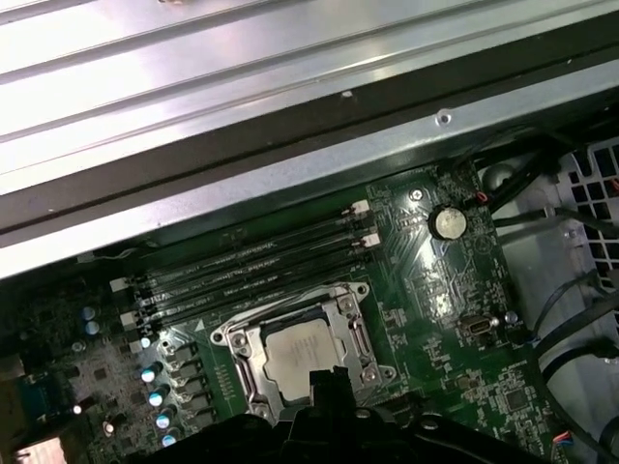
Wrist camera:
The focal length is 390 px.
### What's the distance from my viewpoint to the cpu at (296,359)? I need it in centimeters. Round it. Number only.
23

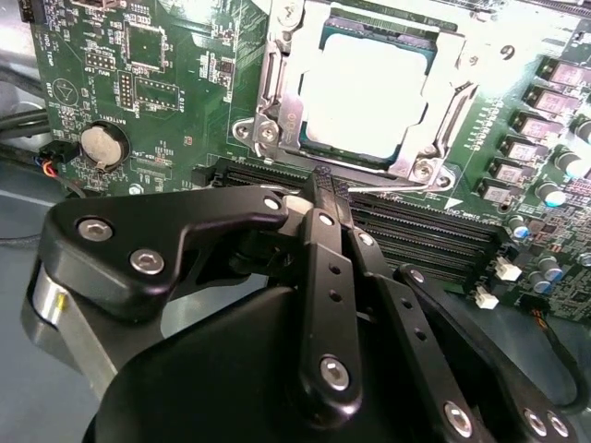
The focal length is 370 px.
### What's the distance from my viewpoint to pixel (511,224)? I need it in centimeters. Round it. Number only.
17

